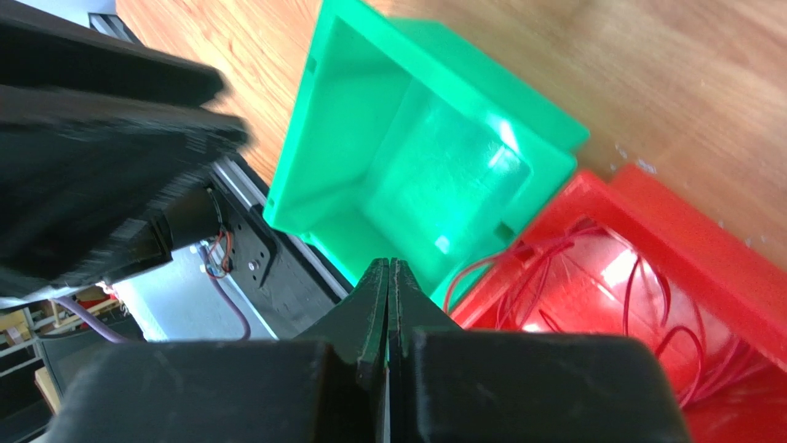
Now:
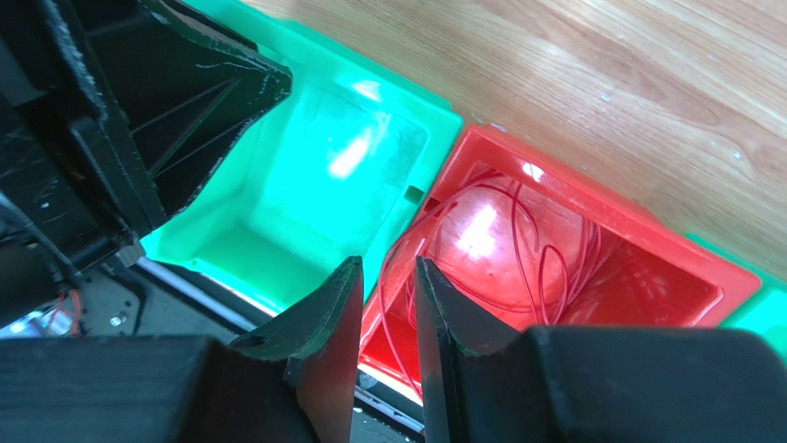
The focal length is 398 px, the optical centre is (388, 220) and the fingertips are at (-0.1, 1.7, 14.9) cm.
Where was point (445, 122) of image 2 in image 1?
[553, 163]
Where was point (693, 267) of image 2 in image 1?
out of view
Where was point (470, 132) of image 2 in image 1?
[580, 180]
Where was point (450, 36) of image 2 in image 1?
[608, 51]
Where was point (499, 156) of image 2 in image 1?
[612, 215]
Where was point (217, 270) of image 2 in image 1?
[324, 248]
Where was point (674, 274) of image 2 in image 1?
out of view
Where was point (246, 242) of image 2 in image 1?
[356, 227]
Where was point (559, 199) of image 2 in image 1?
[688, 284]
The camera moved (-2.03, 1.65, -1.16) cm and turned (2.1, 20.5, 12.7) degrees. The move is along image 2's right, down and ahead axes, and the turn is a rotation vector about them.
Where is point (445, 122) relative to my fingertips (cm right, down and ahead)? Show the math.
In image 1: (553, 163)
Lens distortion: small
Corrected for the turn = (553, 163) rotated by (-2.1, -20.5, -12.7) degrees = (389, 164)
Parallax in x = 389 - 445 = -56 px
Pixels from centre = 389 - 388 = 1 px
Depth = (focal length * move right - pixels from centre * move ahead) / parallax = (398 * (-2.03) - 1 * (-1.16)) / (-56) = (-807.94 - (-1.16)) / (-56) = -806.78 / (-56) = 14.4 cm
Right of the camera = (x - centre x) * depth / focal length = (445 - 388) * 14.4 / 398 = 2.1 cm
Down from the camera = (y - centre y) * depth / focal length = (122 - 220) * 14.4 / 398 = -3.5 cm
Offset = (right, down, depth) - fingertips = (2.1, -3.5, 14.4) - (-0.1, 1.7, 14.9) = (2.2, -5.2, -0.5) cm
Would closing now pinch that exact spot? no
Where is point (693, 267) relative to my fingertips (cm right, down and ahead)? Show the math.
In image 1: out of view, so can't triangulate
Depth ~ 14.4 cm
Right of the camera ~ 11.2 cm
Down from the camera ~ 1.7 cm
Offset = (right, down, depth) - fingertips = (11.2, 1.7, 14.4) - (-0.1, 1.7, 14.9) = (11.3, 0.0, -0.5) cm
Would closing now pinch that exact spot? no
